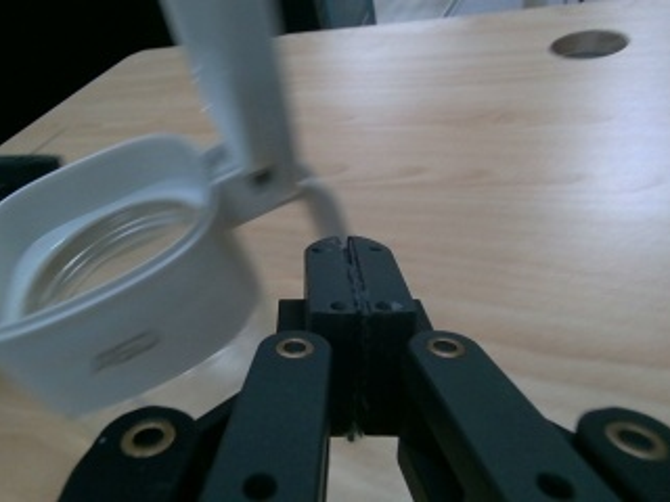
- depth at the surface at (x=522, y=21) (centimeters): 39.8
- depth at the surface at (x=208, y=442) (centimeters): 5.9
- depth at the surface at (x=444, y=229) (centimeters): 23.8
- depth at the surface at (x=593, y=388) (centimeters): 16.6
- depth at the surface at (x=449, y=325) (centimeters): 19.6
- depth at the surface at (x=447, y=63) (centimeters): 37.2
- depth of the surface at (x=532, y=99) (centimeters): 30.8
